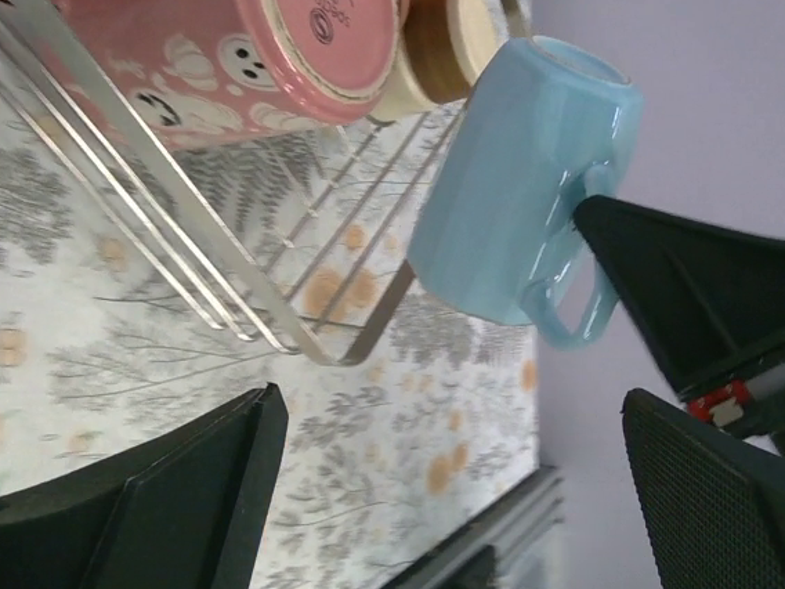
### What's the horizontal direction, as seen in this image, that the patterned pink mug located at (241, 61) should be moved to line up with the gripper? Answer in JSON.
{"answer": "right"}

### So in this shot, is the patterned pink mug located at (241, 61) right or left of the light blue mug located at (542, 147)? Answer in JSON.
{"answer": "left"}

